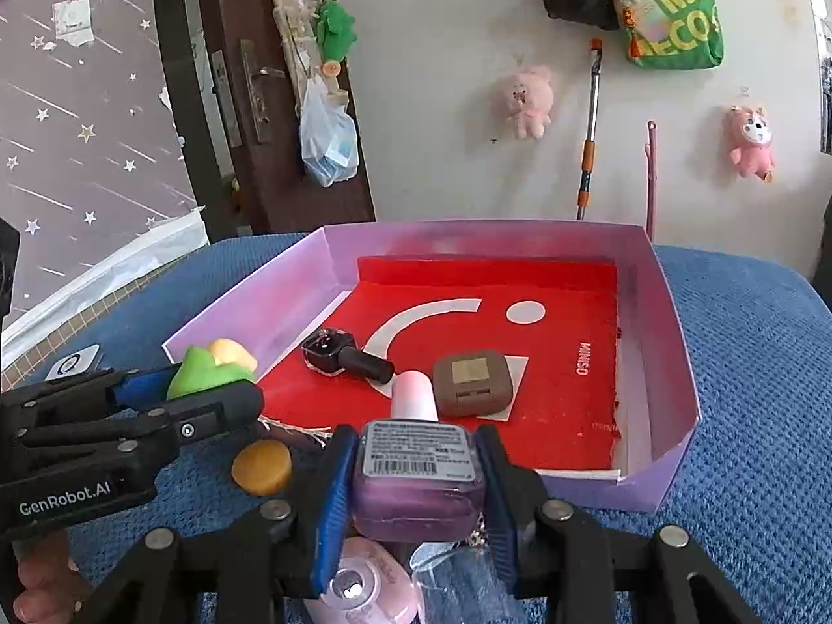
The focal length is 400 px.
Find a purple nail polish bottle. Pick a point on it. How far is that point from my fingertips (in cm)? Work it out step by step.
Where the fingertips would meet: at (416, 444), depth ≈ 12.9 cm
Purple nail polish bottle: at (416, 484), depth ≈ 9.6 cm
Forward = object depth - fingertip depth = 9.6 - 12.9 = -3.3 cm
Right of the fingertips ≈ 0.0 cm
Down from the fingertips ≈ 0.1 cm
Distance = sqrt(forward^2 + right^2 + down^2) = sqrt((-3.3)^2 + 0.0^2 + 0.1^2) = 3.3 cm
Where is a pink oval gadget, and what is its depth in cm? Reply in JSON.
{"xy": [361, 605], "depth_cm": 13.3}
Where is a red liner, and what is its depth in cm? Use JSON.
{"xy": [543, 305], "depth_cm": 32.7}
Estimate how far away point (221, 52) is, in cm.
62.8
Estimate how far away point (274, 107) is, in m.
0.820
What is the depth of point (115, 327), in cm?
47.7
